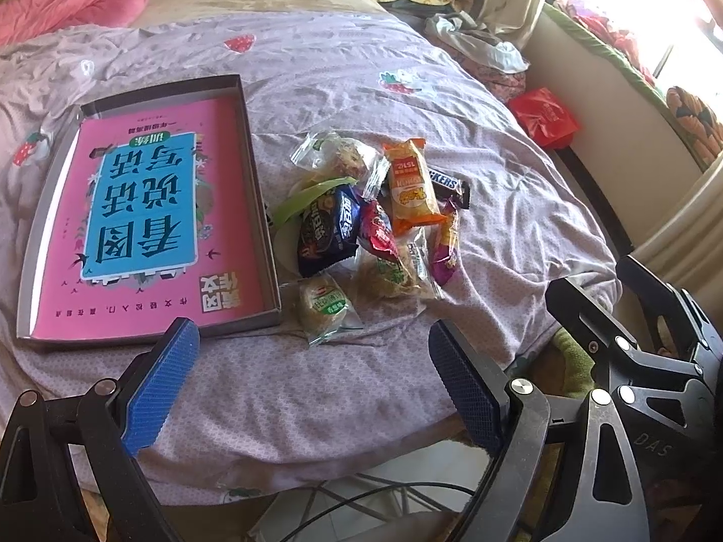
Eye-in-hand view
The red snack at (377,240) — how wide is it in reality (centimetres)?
2.5
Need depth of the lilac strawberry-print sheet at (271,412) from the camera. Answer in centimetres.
20.0
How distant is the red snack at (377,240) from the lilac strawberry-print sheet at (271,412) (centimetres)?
14.8
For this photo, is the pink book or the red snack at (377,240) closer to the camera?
red snack
